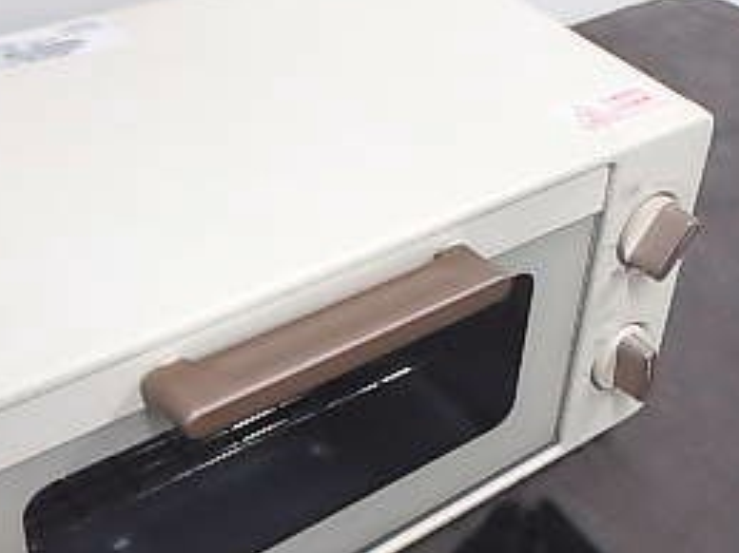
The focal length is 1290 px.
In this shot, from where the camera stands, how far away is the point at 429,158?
1.658 ft

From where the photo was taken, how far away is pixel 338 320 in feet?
1.459

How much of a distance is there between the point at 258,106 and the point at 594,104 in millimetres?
142

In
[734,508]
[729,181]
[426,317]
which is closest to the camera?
[426,317]

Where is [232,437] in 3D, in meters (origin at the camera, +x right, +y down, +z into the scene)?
(-0.048, 0.057, 0.470)

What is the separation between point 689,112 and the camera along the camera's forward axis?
1.798 ft

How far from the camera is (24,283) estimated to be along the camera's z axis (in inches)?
17.03

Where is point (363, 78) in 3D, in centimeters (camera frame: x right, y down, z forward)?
(-0.2, -8.5, 55.6)

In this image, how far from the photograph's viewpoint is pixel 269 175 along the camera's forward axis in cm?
49.0

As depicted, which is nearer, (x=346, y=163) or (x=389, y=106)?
(x=346, y=163)

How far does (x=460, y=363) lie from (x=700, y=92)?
1.789ft

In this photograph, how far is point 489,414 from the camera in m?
0.575

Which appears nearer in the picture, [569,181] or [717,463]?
[569,181]

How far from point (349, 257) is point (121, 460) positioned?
0.331 ft

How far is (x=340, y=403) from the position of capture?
502mm

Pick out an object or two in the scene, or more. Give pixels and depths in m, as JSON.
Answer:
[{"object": "oven", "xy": [192, 314], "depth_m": 0.424}]

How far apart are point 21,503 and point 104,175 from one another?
0.409 ft

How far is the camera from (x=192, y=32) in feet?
1.893
